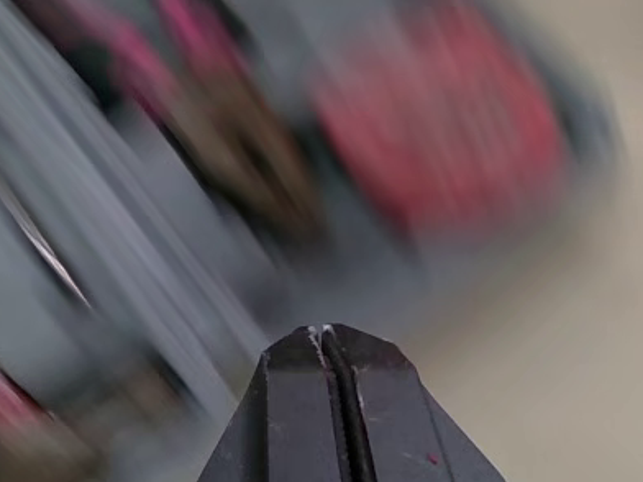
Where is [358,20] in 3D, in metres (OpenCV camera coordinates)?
(0.010, -0.061, 0.188)

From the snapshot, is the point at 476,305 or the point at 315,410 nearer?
the point at 315,410

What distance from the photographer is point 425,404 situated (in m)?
0.072

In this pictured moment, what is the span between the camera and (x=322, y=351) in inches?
3.33

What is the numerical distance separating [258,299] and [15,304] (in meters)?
0.060

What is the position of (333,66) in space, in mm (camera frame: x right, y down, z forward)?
(3, -47, 179)

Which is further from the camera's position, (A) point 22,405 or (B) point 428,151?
(B) point 428,151

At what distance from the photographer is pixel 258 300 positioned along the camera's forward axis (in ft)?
0.506

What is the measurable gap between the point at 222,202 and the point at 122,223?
2.6 centimetres

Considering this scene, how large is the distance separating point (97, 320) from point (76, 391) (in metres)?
0.018

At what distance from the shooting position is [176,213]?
0.525 ft

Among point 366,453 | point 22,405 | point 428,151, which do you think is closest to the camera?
point 366,453

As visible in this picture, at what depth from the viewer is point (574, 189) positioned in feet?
0.600

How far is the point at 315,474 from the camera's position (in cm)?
6.1

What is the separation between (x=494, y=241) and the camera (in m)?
0.176

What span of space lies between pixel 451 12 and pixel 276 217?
0.077 m

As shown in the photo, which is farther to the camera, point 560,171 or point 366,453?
point 560,171

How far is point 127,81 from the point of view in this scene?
0.176 m

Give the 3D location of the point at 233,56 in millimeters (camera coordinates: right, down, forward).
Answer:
(-25, -50, 181)

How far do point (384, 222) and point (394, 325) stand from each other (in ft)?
0.086

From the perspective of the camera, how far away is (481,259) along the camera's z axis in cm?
17.4

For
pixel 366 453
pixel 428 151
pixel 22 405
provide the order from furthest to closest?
pixel 428 151 > pixel 22 405 > pixel 366 453

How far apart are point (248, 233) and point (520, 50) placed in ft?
0.285
